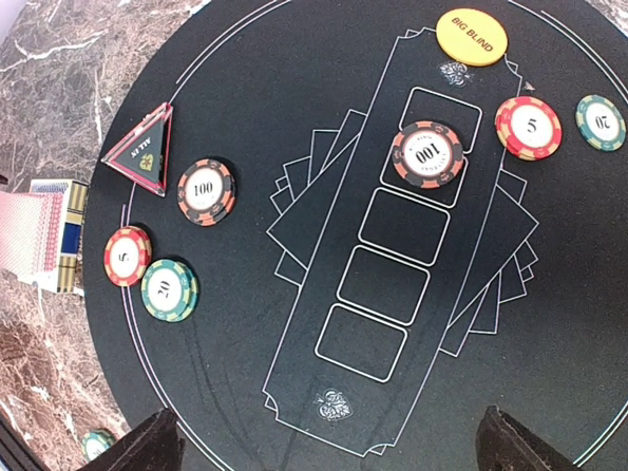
- the green chip at (x=602, y=124) from gripper fingertips (mm): 241
